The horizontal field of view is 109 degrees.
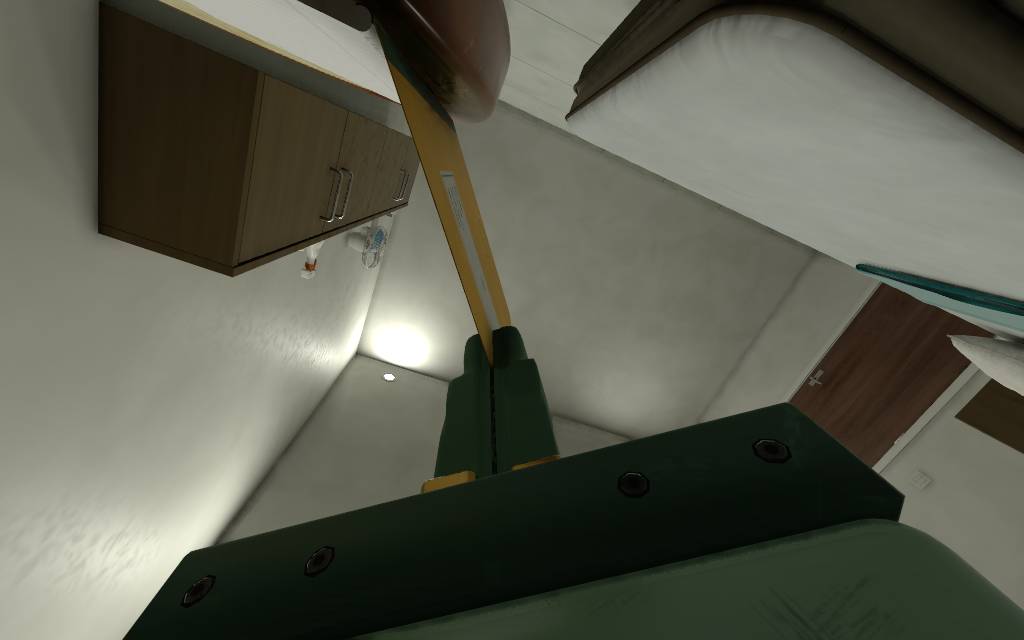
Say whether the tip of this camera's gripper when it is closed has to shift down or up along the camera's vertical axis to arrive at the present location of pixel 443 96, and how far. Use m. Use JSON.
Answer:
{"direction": "up", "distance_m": 0.127}

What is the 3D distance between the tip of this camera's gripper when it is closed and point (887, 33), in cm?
38.1

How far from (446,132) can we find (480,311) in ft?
0.354

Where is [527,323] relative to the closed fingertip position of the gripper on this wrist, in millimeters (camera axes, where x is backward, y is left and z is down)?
(-3487, -160, 22)

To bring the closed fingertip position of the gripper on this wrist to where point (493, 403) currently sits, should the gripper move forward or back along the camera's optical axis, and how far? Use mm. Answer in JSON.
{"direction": "back", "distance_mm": 43}

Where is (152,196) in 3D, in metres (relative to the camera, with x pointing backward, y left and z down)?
(-0.673, 0.658, -0.226)

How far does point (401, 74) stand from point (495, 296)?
0.125 meters

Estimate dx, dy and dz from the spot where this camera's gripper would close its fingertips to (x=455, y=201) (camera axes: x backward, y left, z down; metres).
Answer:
(0.007, 0.016, -0.059)

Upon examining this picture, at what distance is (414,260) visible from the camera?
334.6 centimetres

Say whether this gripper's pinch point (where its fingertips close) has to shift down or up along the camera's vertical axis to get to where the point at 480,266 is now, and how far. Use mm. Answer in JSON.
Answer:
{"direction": "up", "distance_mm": 38}

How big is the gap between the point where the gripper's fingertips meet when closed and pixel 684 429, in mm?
97

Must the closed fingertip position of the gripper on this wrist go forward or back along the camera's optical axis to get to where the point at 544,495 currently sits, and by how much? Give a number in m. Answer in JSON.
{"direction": "back", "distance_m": 0.094}

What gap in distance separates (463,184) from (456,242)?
97 mm

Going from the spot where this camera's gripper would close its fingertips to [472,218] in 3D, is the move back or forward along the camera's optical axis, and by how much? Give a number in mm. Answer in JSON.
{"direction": "forward", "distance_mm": 48}

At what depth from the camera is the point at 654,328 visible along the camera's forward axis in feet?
12.259

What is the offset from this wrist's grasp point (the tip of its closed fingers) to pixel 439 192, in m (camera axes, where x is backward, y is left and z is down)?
(0.041, 0.016, -0.051)

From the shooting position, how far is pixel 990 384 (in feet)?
4.598

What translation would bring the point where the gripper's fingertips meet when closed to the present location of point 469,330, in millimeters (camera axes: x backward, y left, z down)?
(-3482, 415, 91)

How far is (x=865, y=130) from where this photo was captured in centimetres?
33.4

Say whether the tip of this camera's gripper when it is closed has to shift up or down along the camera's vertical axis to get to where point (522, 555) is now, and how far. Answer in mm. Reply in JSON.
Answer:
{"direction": "down", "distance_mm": 19}
